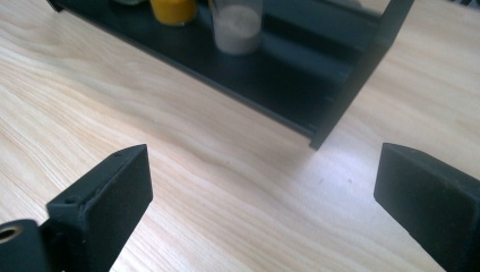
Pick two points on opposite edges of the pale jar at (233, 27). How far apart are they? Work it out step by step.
Actual size ≈ 5.7 cm
Edge pixels: (213, 27), (260, 27)
Size in the image = 260 - 213 = 47 px
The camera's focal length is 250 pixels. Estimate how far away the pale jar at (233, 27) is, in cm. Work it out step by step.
Depth = focal length * actual size / size in the image = 250 * 5.7 / 47 = 30.3 cm
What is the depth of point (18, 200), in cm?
24.3
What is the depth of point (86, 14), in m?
0.352
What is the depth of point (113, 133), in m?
0.277
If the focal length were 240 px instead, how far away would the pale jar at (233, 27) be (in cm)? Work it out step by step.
Depth = focal length * actual size / size in the image = 240 * 5.7 / 47 = 29.1 cm
